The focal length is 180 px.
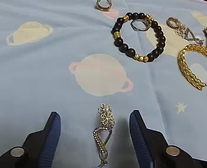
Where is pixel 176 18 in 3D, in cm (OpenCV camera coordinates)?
(9.5, -8.2, 21.2)

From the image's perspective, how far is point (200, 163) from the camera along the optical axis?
0.076 m

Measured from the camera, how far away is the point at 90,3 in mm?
200

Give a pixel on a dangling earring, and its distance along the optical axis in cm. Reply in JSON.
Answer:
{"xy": [103, 133], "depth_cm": 13.0}

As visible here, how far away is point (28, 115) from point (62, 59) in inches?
2.23

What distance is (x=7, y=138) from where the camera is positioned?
113 millimetres

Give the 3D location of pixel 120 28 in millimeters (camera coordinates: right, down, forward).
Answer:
(18, -57, 184)

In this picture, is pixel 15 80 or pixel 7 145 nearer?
pixel 7 145

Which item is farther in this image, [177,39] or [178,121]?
[177,39]

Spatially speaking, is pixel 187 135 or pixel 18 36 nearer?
pixel 187 135

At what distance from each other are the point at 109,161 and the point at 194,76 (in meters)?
0.114

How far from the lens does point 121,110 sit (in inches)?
5.55

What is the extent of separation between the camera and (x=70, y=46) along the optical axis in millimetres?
164

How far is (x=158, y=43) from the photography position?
0.599 ft

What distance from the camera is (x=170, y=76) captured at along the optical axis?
0.543 ft

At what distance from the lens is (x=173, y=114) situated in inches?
5.76

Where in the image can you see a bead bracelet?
(138, 37)

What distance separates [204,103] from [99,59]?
0.352 ft

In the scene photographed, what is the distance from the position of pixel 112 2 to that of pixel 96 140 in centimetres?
16.3
